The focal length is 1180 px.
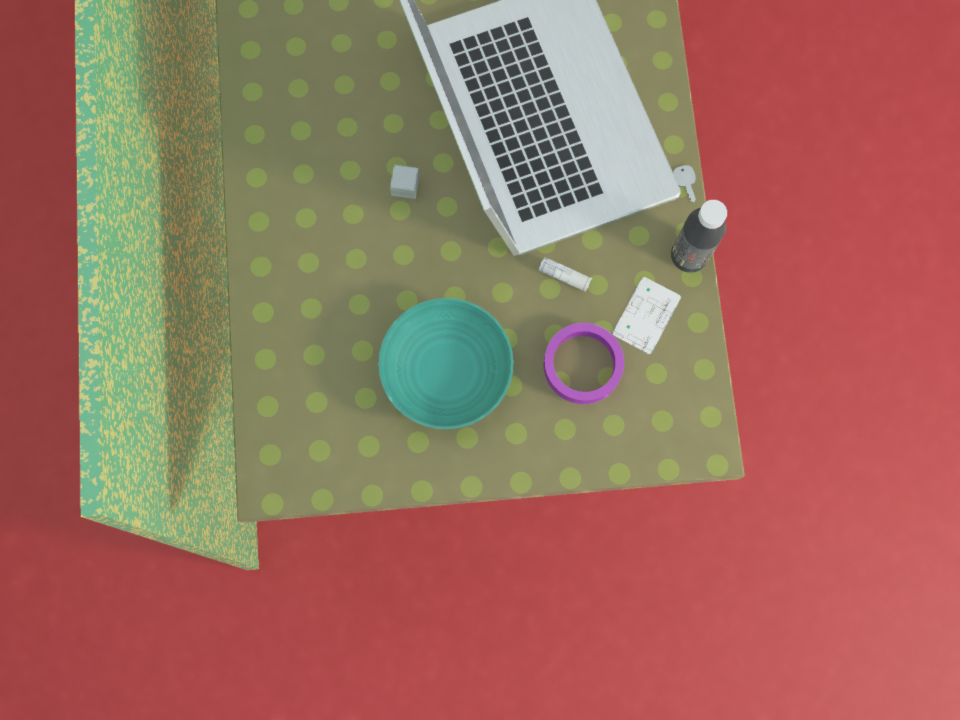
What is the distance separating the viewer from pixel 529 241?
1.486 m

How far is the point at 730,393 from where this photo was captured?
1456 mm

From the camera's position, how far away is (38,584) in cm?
205.2

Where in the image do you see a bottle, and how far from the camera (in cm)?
(699, 236), 137.9 cm

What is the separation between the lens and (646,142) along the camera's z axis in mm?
1519

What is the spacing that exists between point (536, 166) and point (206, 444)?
62.9 centimetres

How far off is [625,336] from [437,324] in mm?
234

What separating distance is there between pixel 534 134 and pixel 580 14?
182 mm

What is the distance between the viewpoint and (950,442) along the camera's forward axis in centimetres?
212.5

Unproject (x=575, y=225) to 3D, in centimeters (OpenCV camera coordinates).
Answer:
(12.0, -16.9, 149.2)

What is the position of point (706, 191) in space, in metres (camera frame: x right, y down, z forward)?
(0.427, -0.317, 2.232)

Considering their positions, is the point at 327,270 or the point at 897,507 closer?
the point at 327,270

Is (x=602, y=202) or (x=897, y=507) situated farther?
(x=897, y=507)

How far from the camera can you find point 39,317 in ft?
7.095

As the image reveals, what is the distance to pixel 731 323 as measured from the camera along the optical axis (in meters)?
2.173

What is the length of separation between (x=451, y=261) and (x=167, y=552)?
895 millimetres

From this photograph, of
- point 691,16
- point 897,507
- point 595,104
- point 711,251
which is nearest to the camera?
point 711,251

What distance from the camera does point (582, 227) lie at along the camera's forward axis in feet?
4.892

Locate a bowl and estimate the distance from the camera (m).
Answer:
(446, 363), 1.457 m
